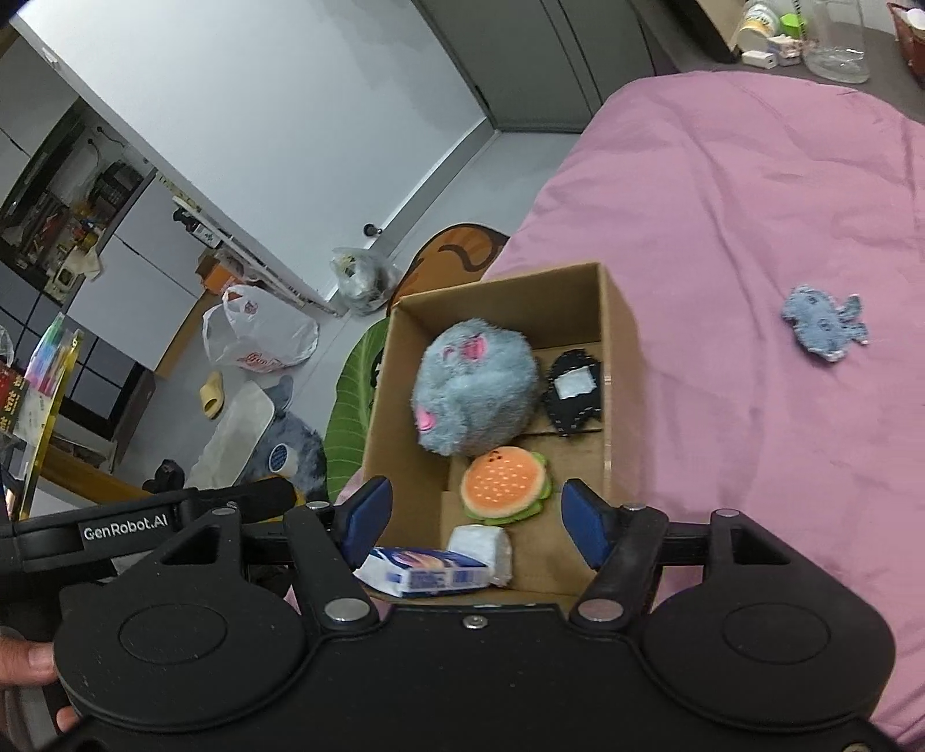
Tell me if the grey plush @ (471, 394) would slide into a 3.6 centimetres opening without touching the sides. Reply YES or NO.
NO

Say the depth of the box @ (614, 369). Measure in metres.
0.215 metres

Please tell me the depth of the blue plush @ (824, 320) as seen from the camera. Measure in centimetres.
22.3 centimetres

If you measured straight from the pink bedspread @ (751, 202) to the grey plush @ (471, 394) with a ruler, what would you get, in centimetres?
29.6 centimetres

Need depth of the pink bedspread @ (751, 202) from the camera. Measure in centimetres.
29.8 centimetres

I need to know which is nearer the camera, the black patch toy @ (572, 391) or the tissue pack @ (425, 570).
The tissue pack

